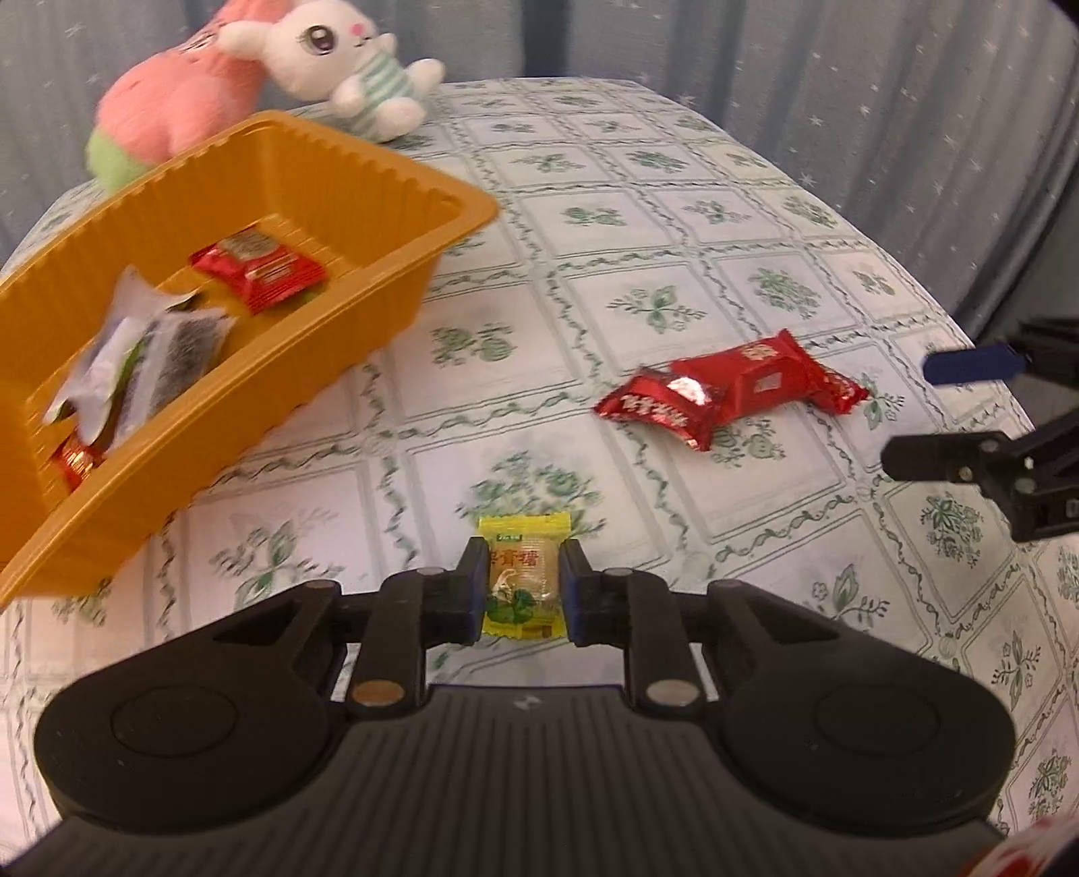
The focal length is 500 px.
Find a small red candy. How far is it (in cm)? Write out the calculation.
Pixel: (676, 403)
Edges: (618, 387), (713, 420)
Apparent size = √((713 - 618)² + (420 - 387)²) = 101 px
Physical size ≈ 4.2 cm
Depth = focal length · physical size / apparent size = 500 · 4.2 / 101 = 20.8 cm
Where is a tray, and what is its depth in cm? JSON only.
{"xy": [376, 214], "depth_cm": 22.9}
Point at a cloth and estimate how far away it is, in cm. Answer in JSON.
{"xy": [642, 239], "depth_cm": 29.2}
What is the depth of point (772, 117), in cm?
62.5
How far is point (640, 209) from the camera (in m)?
0.31
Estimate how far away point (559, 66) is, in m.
0.58
